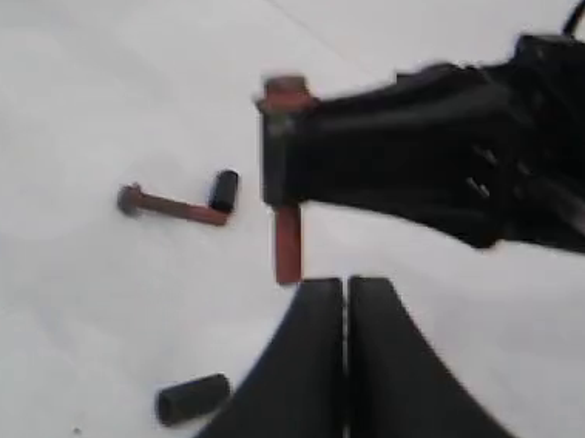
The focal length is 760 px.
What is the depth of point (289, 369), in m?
0.09
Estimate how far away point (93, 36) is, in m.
0.63
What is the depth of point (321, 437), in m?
0.07
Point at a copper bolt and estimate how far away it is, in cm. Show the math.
Position in the image: (130, 201)
Edge pixels: (117, 197), (215, 209)
Size in pixels = sqrt((215 - 117)**2 + (209 - 197)**2) = 99 px
Physical size ~ 6.6 cm
Depth = focal length * physical size / size in pixels = 760 * 6.6 / 99 = 50.7 cm
